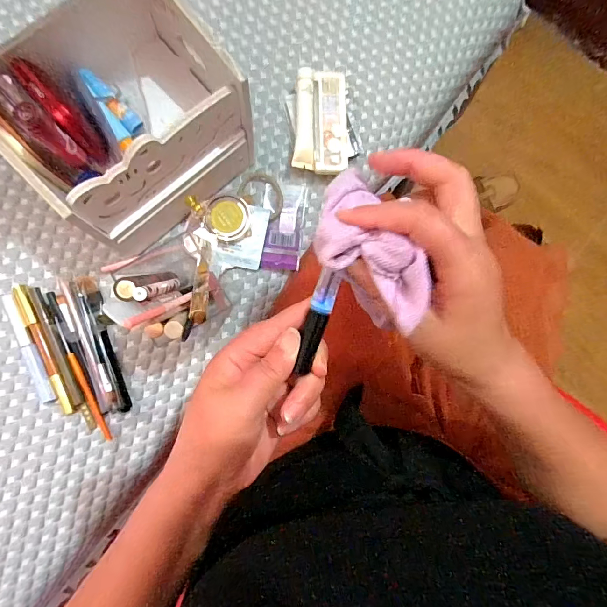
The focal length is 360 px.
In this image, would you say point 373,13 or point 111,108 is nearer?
point 111,108

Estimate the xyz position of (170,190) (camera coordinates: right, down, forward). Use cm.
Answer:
(-12.7, -10.8, 34.5)

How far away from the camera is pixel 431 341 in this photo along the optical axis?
224 mm

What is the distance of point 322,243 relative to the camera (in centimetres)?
20.9

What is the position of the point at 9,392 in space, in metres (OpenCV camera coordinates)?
(-0.298, 0.091, 0.367)

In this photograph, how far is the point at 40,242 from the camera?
1.266ft

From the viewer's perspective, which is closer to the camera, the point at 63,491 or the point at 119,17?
the point at 119,17

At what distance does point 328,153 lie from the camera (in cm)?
40.0

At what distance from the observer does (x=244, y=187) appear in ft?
1.353

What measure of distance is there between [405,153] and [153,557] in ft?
0.962

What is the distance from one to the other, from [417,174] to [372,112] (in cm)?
25.9

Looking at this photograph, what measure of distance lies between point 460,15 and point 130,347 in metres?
0.560

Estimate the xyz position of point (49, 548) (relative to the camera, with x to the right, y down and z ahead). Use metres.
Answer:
(-0.262, 0.253, 0.374)

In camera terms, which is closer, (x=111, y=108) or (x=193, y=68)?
(x=111, y=108)

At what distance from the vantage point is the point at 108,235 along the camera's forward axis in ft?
1.084

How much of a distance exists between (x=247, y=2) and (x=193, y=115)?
24.3cm

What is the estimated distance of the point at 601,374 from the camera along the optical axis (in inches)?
41.21

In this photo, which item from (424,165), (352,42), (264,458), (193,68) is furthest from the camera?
(352,42)

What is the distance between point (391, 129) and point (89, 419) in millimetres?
471

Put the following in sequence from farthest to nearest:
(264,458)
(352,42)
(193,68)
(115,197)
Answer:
(352,42) > (193,68) > (115,197) > (264,458)

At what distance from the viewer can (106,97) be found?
31.6 cm

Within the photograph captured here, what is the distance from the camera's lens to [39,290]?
37.2 cm

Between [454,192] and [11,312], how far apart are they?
42.2cm
